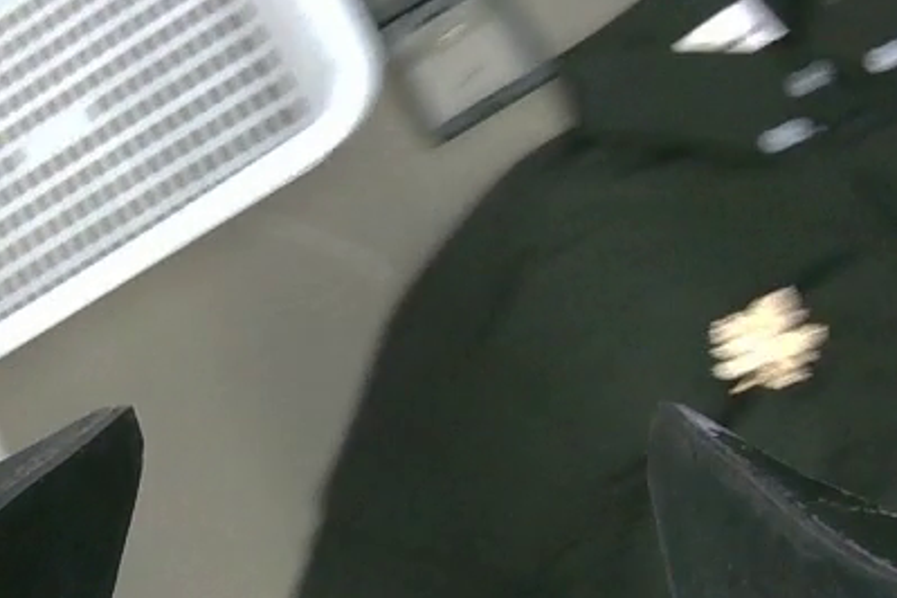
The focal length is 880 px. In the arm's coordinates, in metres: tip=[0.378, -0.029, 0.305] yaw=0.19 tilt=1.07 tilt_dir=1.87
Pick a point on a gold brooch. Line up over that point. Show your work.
Gold brooch: pixel (767, 340)
Where the gripper would land: (506, 460)
Gap right in the image ~ 0.121 m
Gap up in the image ~ 0.054 m
Image right, in the arm's axes = (cos(yaw), sin(yaw)) = (cos(0.19), sin(0.19)) = (0.982, 0.189)
Image up, in the arm's axes = (-sin(yaw), cos(yaw)) = (-0.189, 0.982)
Move = gap right * image right + gap up * image up = 0.121 * (0.982, 0.189) + 0.054 * (-0.189, 0.982) = (0.109, 0.076) m
New position = tip + move = (0.378, -0.029) + (0.109, 0.076) = (0.487, 0.047) m
Distance to move = sqrt(0.109**2 + 0.076**2) = 0.133 m
Lined up before the move (within 0.02 m)? 0.133 >= 0.02, so no
